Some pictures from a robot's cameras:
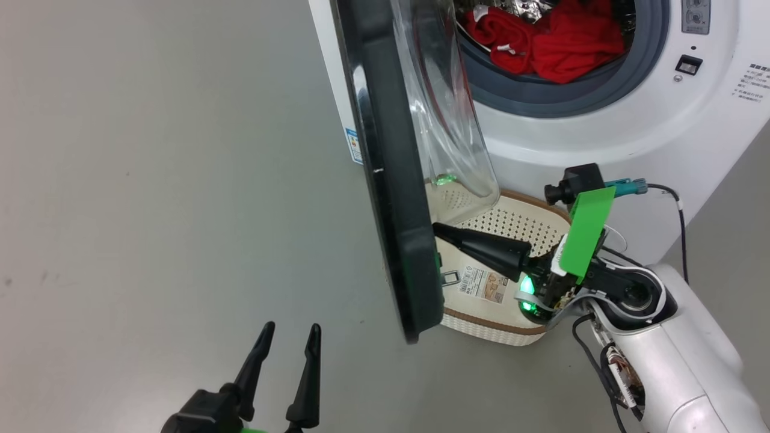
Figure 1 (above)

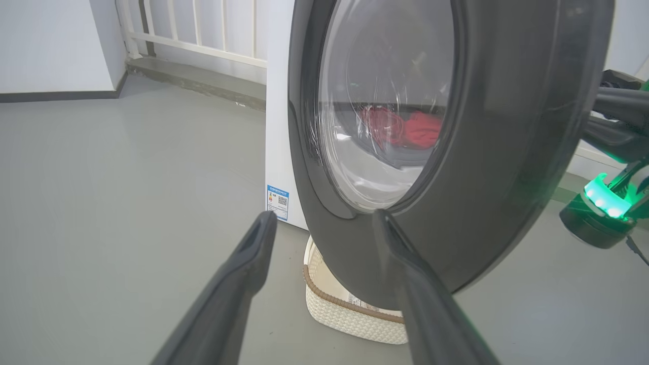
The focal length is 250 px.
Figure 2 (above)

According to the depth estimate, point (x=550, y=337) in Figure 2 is 0.61 meters from the camera.
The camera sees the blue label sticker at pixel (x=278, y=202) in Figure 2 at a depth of 0.71 meters.
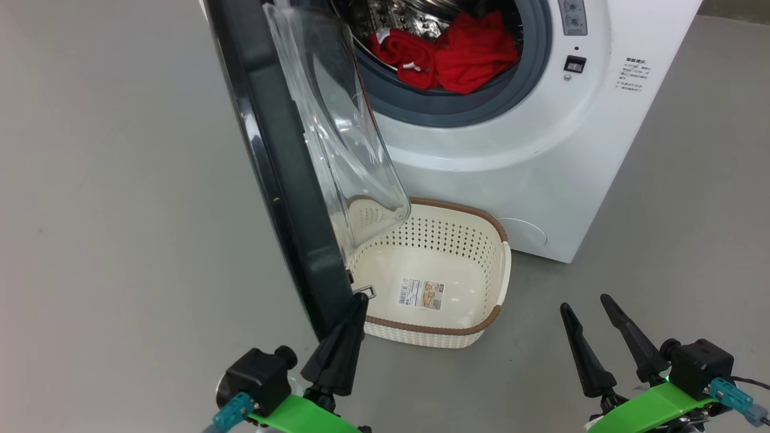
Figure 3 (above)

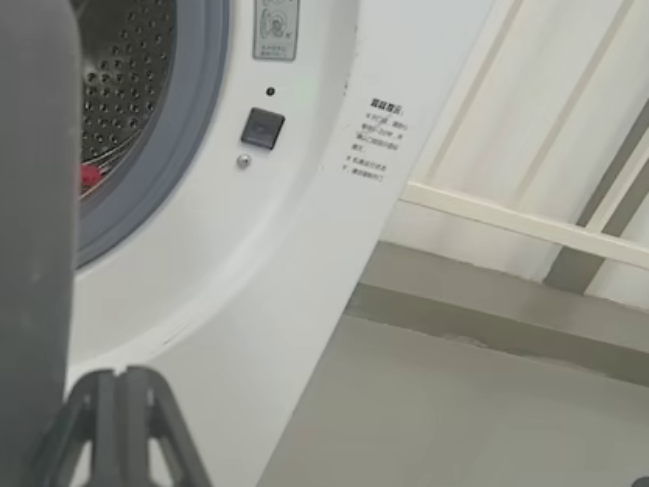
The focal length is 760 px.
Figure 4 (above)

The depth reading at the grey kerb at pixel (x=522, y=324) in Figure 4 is 1.62 meters.
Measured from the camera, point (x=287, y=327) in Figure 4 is 0.52 meters away.
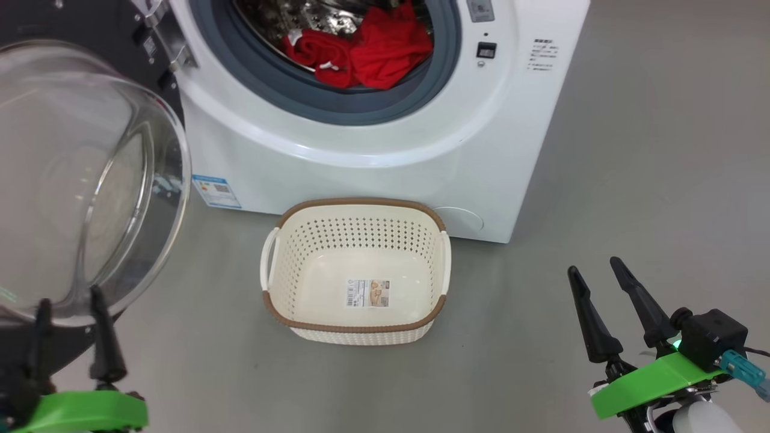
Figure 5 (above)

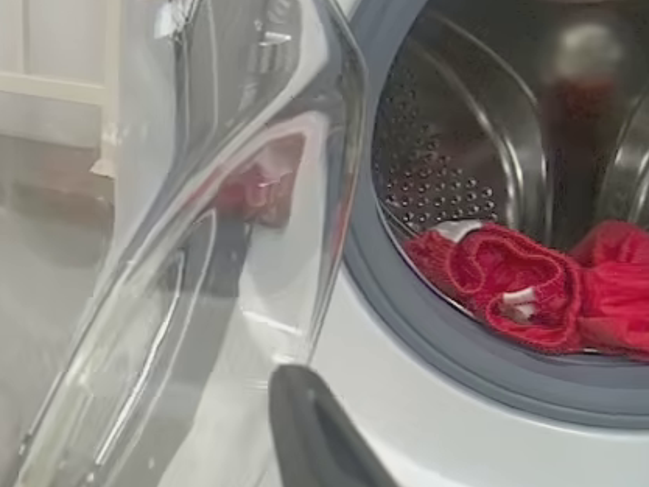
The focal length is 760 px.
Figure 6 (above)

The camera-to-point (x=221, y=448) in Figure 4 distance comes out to 0.55 meters.
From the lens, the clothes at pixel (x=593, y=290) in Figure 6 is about 0.56 meters away.
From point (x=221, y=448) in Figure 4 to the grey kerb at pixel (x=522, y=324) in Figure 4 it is 1.16 meters.
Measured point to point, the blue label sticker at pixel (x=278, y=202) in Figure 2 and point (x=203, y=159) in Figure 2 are 0.47 meters apart.
